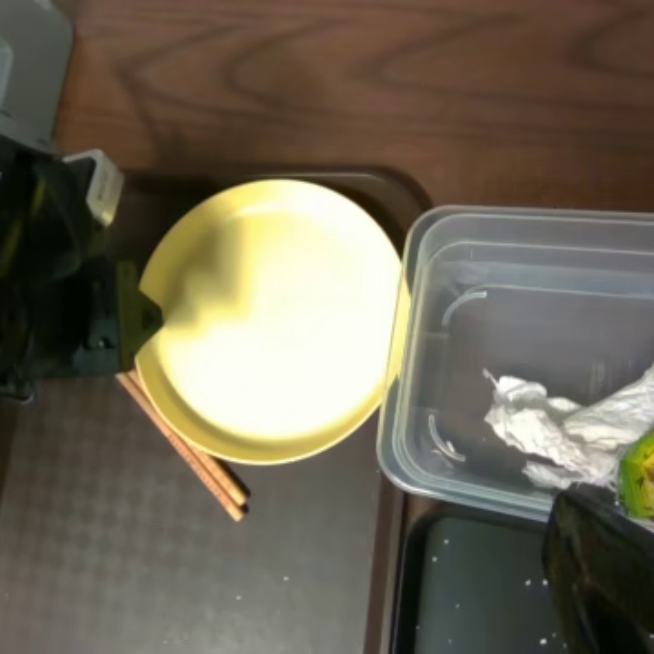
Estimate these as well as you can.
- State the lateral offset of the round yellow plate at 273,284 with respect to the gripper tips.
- right 0.017 m
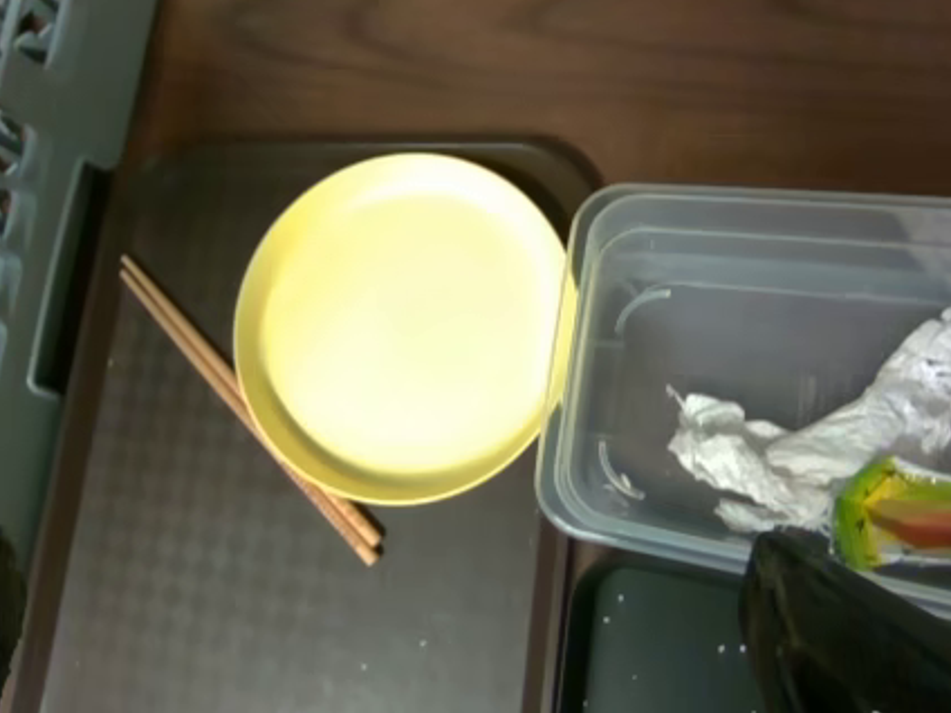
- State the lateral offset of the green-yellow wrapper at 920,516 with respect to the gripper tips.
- right 0.212 m
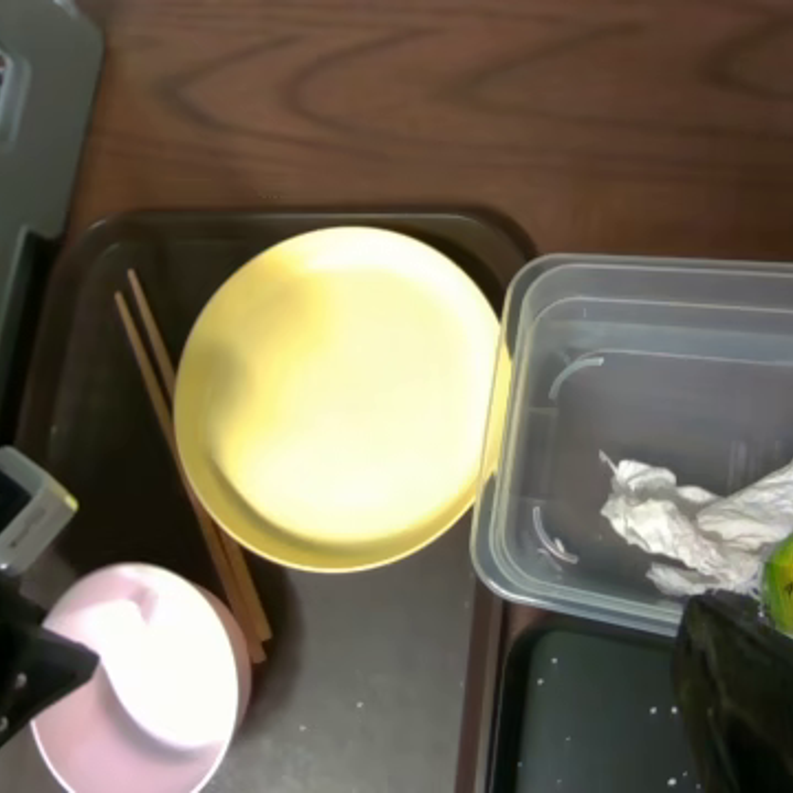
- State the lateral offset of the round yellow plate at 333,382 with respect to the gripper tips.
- right 0.011 m
